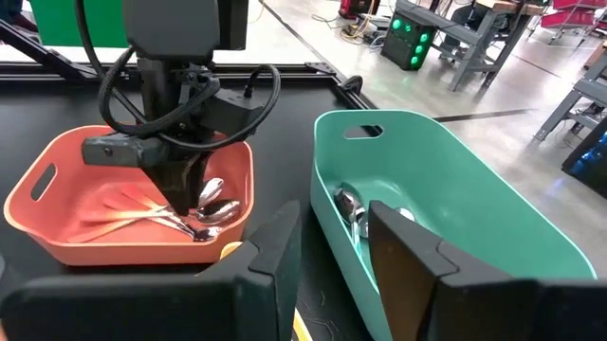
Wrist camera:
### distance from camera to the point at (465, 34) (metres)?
2.871 metres.

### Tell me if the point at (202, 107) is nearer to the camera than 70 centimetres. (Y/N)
Y.

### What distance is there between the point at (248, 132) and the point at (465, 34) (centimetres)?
328.9 centimetres.

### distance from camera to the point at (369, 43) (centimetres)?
372.8 centimetres.

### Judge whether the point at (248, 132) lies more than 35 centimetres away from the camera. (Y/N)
N.

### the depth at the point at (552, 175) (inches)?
86.4 inches.

